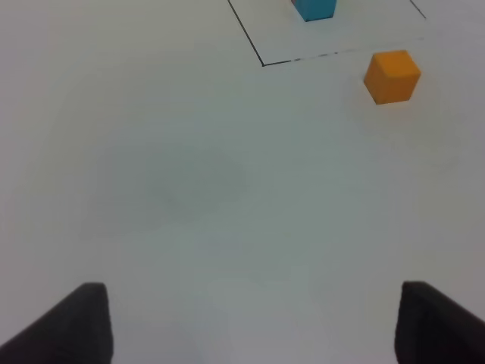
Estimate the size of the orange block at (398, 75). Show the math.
Physical span ≈ 6.0 cm
Edge pixels: (364, 80), (420, 73)
Span in pixels = sqrt((420 - 364)^2 + (80 - 73)^2) = 56 px
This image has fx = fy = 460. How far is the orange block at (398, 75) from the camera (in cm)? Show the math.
Distance = focal length * physical span / span in pixels = 460 * 6.0 / 56 = 49.3 cm
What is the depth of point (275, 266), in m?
0.382
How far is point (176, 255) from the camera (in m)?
0.383
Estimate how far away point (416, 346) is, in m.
0.104
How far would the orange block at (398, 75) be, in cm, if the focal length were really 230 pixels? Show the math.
Distance = focal length * physical span / span in pixels = 230 * 6.0 / 56 = 24.6 cm
